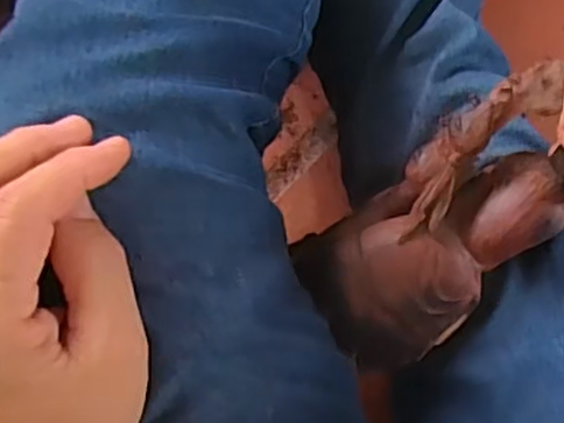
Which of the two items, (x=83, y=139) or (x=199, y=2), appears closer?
(x=83, y=139)

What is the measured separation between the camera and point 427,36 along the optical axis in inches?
17.15

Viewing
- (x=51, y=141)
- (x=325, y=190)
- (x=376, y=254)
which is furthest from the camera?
(x=325, y=190)

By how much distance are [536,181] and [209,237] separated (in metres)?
0.164

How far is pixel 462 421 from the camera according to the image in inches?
15.55

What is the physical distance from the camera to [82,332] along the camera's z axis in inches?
10.15

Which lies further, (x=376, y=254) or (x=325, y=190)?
(x=325, y=190)

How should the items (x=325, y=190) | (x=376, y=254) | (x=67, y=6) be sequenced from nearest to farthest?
(x=67, y=6), (x=376, y=254), (x=325, y=190)

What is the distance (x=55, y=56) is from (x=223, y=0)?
0.076m

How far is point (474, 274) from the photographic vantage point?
0.372m

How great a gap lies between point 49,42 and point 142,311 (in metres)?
0.111

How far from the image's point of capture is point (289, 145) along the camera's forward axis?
559 millimetres

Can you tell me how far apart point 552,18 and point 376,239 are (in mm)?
327

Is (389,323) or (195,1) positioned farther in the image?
(389,323)

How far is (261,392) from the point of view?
30.0cm

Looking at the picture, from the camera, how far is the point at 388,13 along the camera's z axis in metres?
0.444

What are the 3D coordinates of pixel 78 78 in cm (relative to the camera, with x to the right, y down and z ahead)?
(-7.1, -4.8, 29.5)

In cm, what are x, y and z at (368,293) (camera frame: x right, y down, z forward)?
(4.4, 4.1, 36.5)

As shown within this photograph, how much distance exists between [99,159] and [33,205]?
0.028 meters

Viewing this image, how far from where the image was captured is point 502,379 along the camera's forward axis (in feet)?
1.245

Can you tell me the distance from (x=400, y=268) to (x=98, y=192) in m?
0.148

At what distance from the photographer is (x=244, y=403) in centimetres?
29.6

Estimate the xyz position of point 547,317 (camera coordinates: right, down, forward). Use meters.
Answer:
(0.145, 0.058, 0.380)
